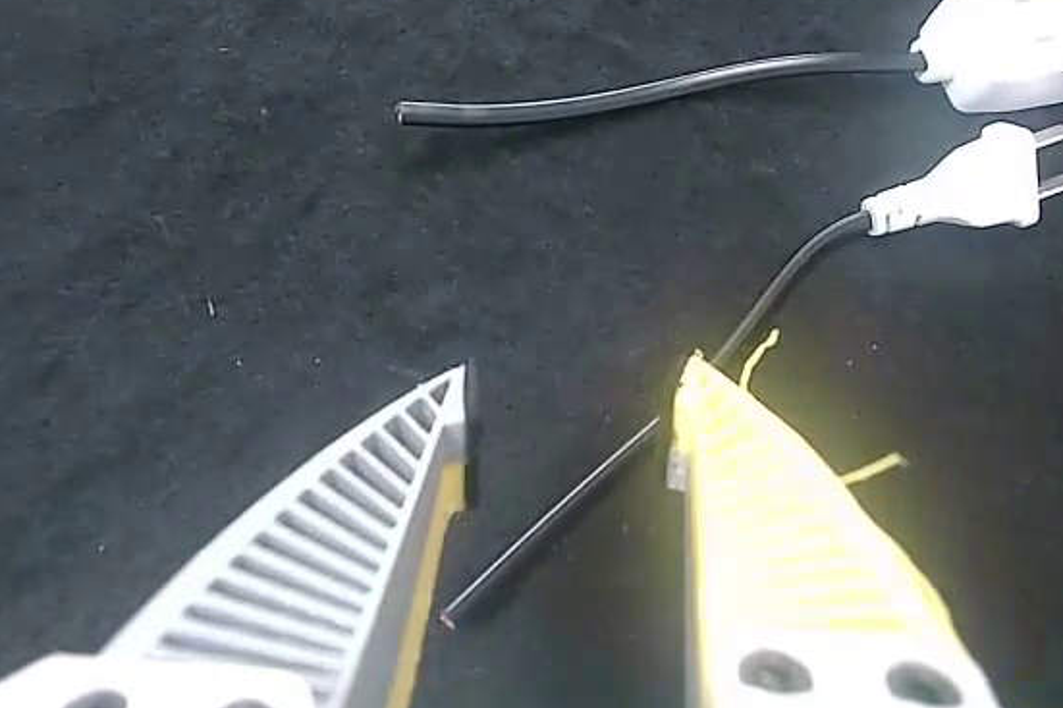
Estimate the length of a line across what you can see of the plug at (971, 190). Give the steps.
Real span ≈ 1.8 cm
Edge pixels: (969, 143), (974, 226)
Span in the image = √((974 − 969)² + (226 − 143)²) = 83 px
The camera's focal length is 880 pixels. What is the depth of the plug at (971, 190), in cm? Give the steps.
Distance from the camera = focal length × real span ÷ span in the image = 880 × 1.8 ÷ 83 = 19.1 cm
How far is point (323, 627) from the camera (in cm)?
8.2
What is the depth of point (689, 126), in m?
0.203
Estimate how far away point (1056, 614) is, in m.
0.171
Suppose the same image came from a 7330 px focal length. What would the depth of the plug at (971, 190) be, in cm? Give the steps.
Distance from the camera = focal length × real span ÷ span in the image = 7330 × 1.8 ÷ 83 = 159.0 cm
